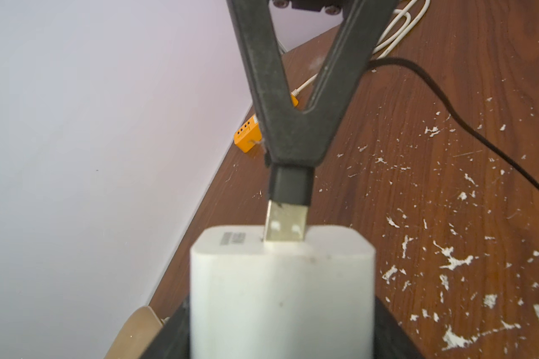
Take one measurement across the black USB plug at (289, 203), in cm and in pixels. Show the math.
Real span ≈ 1.1 cm
Endpoints: (268, 201), (308, 206)
Span in the image = √((308 - 268)² + (206 - 201)²) = 40 px
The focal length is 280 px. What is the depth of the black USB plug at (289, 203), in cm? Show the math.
Distance from the camera = focal length × real span / span in the image = 280 × 1.1 / 40 = 7.7 cm
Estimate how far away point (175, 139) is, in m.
0.632
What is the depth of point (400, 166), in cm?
33.9
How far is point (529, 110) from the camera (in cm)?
27.9
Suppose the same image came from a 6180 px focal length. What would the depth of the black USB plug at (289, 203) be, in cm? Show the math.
Distance from the camera = focal length × real span / span in the image = 6180 × 1.1 / 40 = 170.0 cm
